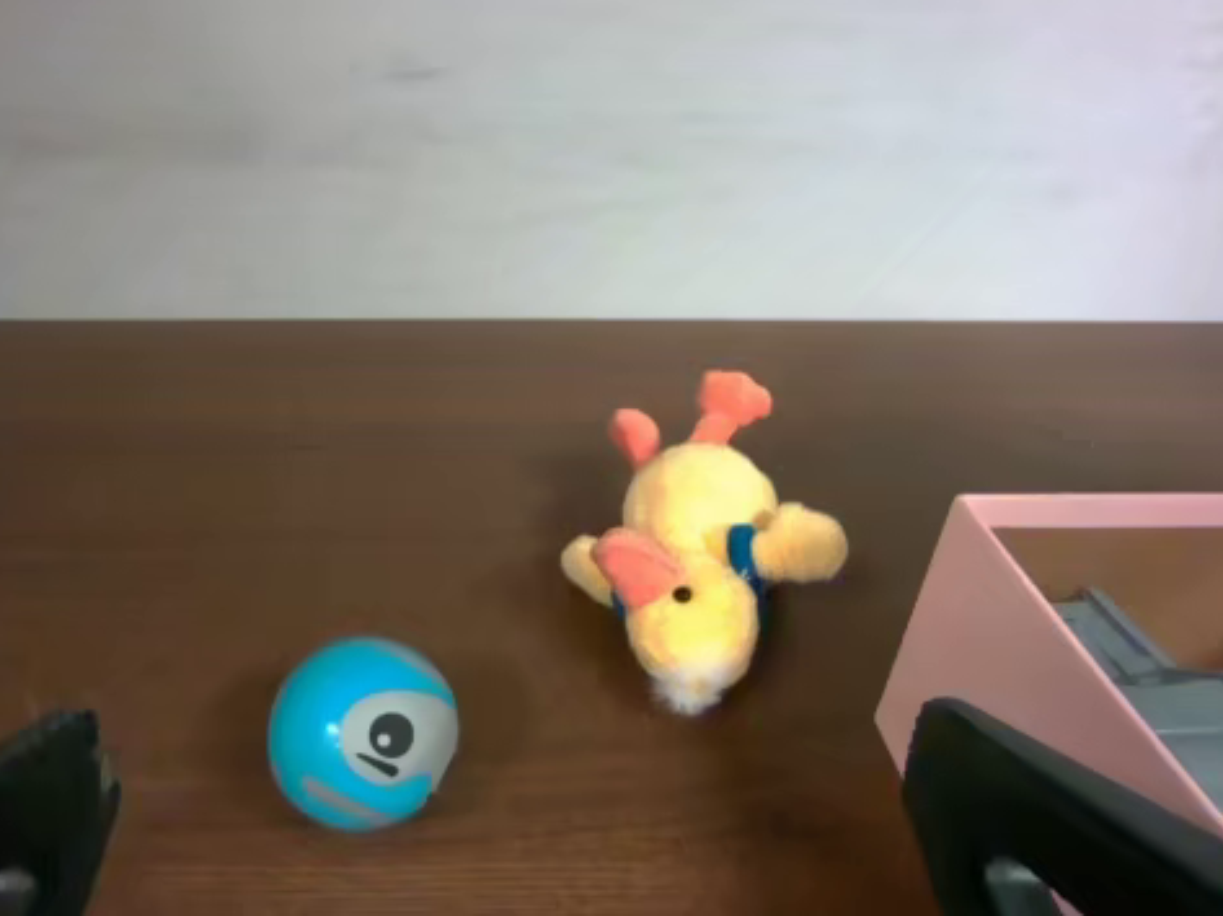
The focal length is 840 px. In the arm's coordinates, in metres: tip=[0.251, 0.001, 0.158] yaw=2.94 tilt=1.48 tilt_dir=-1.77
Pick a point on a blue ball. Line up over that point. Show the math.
Blue ball: at (363, 725)
Where the gripper would land: below the image
Error right in the image ≈ -0.041 m
Error up in the image ≈ 0.100 m
Image right, in the arm's axes = (cos(yaw), sin(yaw)) = (cos(2.94), sin(2.94)) = (-0.980, 0.200)
Image up, in the arm's axes = (-sin(yaw), cos(yaw)) = (-0.200, -0.980)
Move = error right × image right + error up × image up = -0.041 × (-0.980, 0.200) + 0.100 × (-0.200, -0.980) = (0.020, -0.106) m
New position = tip + move = (0.251, 0.001) + (0.020, -0.106) = (0.271, -0.105) m
Length of the move = √(0.020² + (-0.106)²) = 0.108 m
Lined up already (within 0.02 m)? 0.108 ≥ 0.02, so no
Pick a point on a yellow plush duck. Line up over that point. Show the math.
Yellow plush duck: at (712, 542)
Where the gripper would land: below the image
Error right in the image ≈ 0.078 m
Error up in the image ≈ 0.198 m
Image right, in the arm's axes = (cos(yaw), sin(yaw)) = (cos(2.94), sin(2.94)) = (-0.980, 0.200)
Image up, in the arm's axes = (-sin(yaw), cos(yaw)) = (-0.200, -0.980)
Move = error right × image right + error up × image up = 0.078 × (-0.980, 0.200) + 0.198 × (-0.200, -0.980) = (-0.116, -0.178) m
New position = tip + move = (0.251, 0.001) + (-0.116, -0.178) = (0.135, -0.177) m
Length of the move = √((-0.116)² + (-0.178)²) = 0.212 m
Lined up already (within 0.02 m)? 0.212 ≥ 0.02, so no
